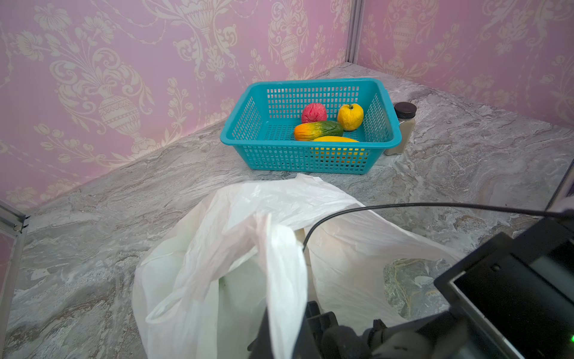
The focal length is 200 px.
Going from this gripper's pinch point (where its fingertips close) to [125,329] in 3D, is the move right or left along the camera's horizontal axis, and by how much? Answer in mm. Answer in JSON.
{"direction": "left", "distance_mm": 237}

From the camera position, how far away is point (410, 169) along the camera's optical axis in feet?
1.466

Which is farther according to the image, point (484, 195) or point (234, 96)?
point (234, 96)

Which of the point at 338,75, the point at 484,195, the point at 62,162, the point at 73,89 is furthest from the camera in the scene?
the point at 338,75

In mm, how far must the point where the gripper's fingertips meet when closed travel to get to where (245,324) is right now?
247

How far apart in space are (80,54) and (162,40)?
0.167 meters

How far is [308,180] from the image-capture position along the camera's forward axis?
24.8 cm

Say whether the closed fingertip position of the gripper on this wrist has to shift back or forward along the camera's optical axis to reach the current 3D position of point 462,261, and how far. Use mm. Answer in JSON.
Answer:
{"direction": "forward", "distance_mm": 39}

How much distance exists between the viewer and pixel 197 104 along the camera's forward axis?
0.625 m

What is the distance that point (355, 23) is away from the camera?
814mm

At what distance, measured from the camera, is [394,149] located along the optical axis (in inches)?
18.32

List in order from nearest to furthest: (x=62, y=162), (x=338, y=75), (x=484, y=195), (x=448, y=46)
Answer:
(x=484, y=195) < (x=62, y=162) < (x=448, y=46) < (x=338, y=75)

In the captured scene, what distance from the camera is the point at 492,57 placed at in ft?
1.864

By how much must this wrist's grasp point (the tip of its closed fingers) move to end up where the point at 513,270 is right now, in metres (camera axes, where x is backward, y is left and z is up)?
(-0.019, -0.130, 0.001)

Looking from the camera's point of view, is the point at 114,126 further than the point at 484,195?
Yes

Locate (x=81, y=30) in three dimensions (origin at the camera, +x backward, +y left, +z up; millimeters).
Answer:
(-415, 421, 280)

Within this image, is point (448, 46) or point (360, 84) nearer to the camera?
point (360, 84)

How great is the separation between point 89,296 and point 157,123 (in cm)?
41.7

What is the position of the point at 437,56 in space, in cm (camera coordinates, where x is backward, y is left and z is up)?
(-66.9, -50.8, 37.2)

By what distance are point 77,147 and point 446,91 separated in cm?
111.5

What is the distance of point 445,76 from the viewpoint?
67.5 cm

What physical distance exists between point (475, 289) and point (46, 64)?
2.379ft

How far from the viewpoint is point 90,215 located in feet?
1.494

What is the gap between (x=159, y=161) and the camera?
0.558 m

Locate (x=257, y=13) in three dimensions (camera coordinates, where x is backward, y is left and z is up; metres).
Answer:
(-0.596, 0.081, 0.452)

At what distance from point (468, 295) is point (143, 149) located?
0.728m

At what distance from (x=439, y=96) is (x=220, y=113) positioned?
70.4cm
